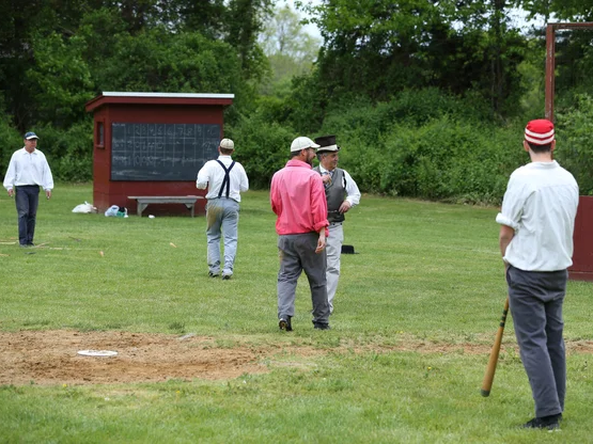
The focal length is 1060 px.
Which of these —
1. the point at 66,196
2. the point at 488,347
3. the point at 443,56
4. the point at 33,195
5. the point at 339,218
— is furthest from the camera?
the point at 443,56

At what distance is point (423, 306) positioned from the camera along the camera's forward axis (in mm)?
12636

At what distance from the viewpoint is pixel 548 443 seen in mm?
6288

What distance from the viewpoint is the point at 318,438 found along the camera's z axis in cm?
630

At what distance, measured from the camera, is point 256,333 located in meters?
10.2

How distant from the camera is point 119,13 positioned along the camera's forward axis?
168 feet

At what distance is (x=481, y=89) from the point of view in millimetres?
45590

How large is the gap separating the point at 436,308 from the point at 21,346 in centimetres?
516

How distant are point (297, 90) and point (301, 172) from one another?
3832cm

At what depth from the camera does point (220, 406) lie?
7.01 metres

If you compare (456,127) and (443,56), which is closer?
(456,127)

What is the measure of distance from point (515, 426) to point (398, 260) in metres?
11.1

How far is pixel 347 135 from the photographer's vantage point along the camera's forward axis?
41.6 m

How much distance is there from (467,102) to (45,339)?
35941 millimetres

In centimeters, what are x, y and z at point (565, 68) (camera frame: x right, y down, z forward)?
(984, -560, 3860)

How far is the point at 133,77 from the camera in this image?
47.8 metres

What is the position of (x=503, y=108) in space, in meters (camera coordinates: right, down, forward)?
(8.92, -4.90, 45.52)

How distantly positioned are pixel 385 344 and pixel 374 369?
4.61 feet

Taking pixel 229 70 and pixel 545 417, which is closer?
pixel 545 417

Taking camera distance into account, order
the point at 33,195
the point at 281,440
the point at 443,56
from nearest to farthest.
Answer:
1. the point at 281,440
2. the point at 33,195
3. the point at 443,56

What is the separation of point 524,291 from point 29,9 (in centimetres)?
4495

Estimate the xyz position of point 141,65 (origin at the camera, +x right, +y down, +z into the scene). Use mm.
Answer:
(-6957, -7029, 47624)

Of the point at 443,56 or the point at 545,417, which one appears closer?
the point at 545,417
